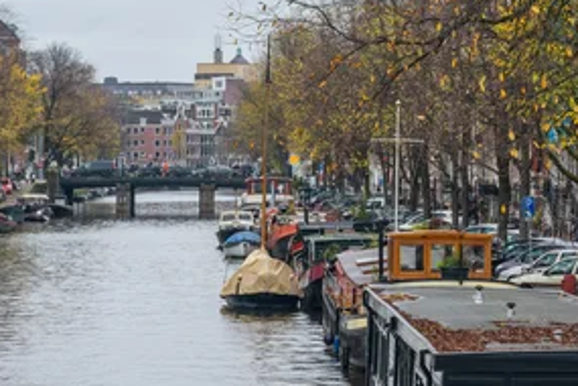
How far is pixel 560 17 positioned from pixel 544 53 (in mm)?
1455

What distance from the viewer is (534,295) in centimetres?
3869

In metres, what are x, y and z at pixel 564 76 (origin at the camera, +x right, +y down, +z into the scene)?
(3.24, -1.37, 23.20)

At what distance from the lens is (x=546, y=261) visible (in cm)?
6197

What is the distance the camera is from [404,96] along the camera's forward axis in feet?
223

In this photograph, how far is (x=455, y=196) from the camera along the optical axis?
258 ft

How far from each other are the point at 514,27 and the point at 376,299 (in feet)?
55.2

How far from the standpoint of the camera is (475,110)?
58.5 m

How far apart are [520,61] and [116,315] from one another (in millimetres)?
45765

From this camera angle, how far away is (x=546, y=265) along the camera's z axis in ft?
201

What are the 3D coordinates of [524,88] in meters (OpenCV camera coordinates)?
(3.17, -1.41, 26.63)

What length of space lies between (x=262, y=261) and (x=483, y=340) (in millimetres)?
44619

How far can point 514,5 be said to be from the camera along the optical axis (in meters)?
23.0

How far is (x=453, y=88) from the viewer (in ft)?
178

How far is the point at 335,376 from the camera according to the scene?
164 ft

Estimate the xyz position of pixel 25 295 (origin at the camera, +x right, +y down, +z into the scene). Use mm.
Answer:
(-10113, 3931, 76102)

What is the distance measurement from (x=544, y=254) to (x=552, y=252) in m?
0.80

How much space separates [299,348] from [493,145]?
47.9 ft
